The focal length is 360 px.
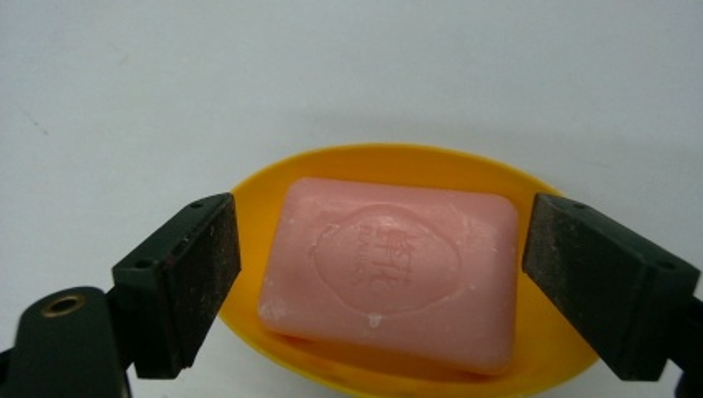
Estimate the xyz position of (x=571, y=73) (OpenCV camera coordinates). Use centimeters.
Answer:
(11.0, -6.3, 17.9)

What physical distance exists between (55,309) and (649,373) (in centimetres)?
10.6

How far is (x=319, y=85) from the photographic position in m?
0.209

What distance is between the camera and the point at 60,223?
0.697 feet

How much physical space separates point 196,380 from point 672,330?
17.3cm

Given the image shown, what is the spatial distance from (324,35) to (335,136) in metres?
0.073

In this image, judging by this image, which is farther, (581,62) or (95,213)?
(95,213)

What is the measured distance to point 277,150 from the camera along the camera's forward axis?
0.199m

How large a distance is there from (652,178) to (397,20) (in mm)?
153

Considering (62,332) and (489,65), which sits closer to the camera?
(62,332)

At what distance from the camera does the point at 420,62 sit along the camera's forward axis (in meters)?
0.200

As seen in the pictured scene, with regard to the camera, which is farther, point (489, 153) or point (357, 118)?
point (357, 118)

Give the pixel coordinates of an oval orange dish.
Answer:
(431,161)

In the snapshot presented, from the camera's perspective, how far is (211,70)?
231 mm

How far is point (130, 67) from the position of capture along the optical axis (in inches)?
9.79

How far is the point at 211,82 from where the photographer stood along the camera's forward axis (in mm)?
227

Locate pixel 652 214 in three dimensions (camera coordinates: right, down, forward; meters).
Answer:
(0.126, 0.007, 0.149)

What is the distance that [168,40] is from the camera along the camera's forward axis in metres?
0.250
